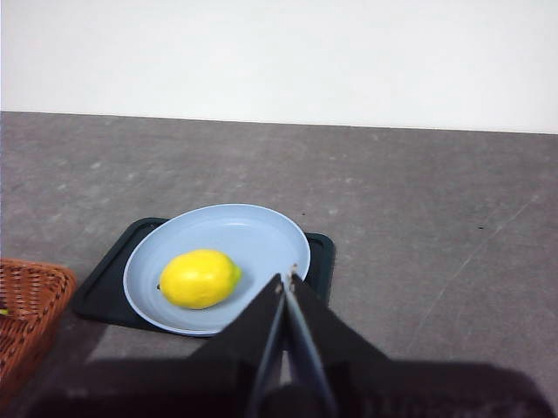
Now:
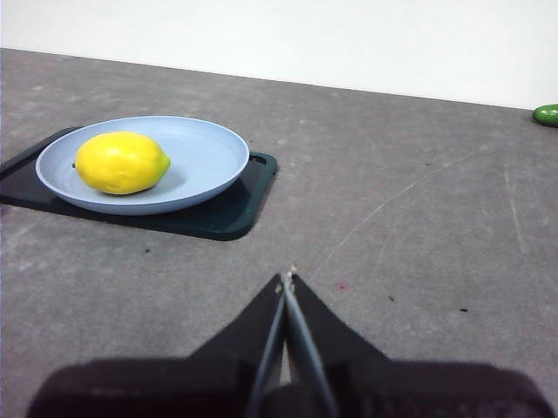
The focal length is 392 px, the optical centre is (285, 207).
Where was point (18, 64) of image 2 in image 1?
[71, 133]
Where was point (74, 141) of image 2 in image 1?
[149, 247]
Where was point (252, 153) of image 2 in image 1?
[308, 235]
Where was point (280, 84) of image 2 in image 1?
[319, 130]
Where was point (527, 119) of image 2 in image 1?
out of view
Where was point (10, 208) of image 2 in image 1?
[106, 327]
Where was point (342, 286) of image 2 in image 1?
hidden
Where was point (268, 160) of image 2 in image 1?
[325, 243]
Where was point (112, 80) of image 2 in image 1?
[161, 146]
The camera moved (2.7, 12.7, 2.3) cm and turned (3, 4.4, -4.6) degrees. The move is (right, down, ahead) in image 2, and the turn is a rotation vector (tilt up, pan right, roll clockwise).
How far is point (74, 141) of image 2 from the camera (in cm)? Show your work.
Same point in image 1: (149, 247)
Lens distortion: small
Corrected for the turn = (149, 247) rotated by (-3, -4.4, 4.6) degrees = (110, 257)
Parallax in y = 257 - 141 = 116 px
Pixels from centre = 257 - 207 = 50 px
Depth = (focal length * move down - pixels from centre * move ahead) / parallax = (392 * 12.7 - 50 * 2.3) / 116 = (4978.4 - 115) / 116 = 4863.4 / 116 = 41.9 cm
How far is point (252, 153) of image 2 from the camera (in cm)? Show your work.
Same point in image 1: (308, 235)
Lens distortion: small
Corrected for the turn = (308, 235) rotated by (-3, -4.4, 4.6) degrees = (275, 256)
Parallax in y = 256 - 153 = 103 px
Pixels from centre = 256 - 207 = 49 px
Depth = (focal length * move down - pixels from centre * move ahead) / parallax = (392 * 12.7 - 49 * 2.3) / 103 = (4978.4 - 112.7) / 103 = 4865.7 / 103 = 47.2 cm
